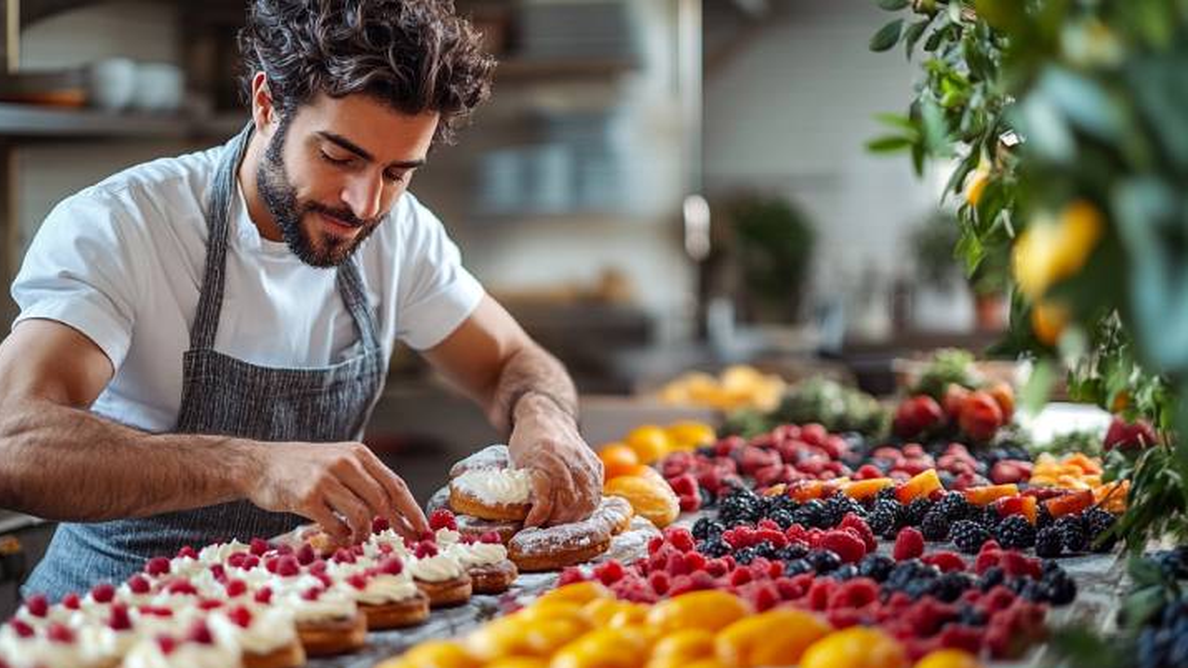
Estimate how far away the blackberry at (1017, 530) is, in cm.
285.8
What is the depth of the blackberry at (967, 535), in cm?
284.3
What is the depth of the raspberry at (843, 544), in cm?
272.1
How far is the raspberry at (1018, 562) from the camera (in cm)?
254.7
